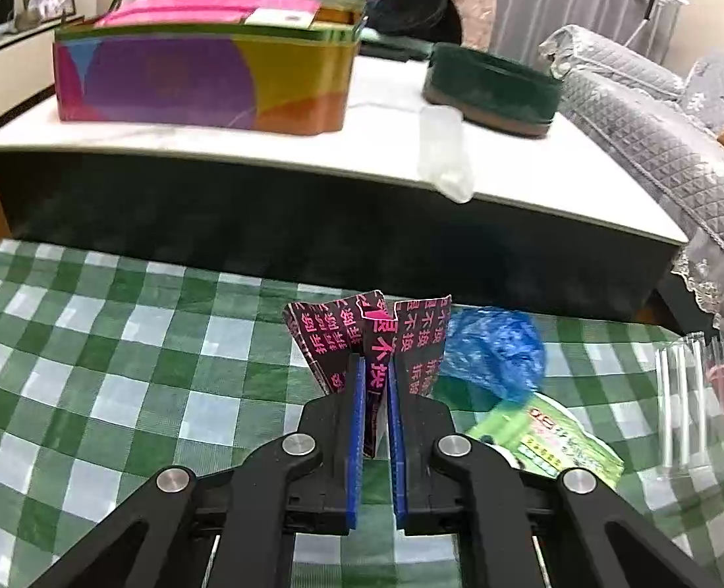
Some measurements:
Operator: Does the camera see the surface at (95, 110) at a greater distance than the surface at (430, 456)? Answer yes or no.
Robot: Yes.
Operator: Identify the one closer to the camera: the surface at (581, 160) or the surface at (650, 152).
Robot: The surface at (581, 160).
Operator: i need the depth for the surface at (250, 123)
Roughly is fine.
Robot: 0.25 metres.
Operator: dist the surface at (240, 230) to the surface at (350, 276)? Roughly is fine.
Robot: 0.08 metres.
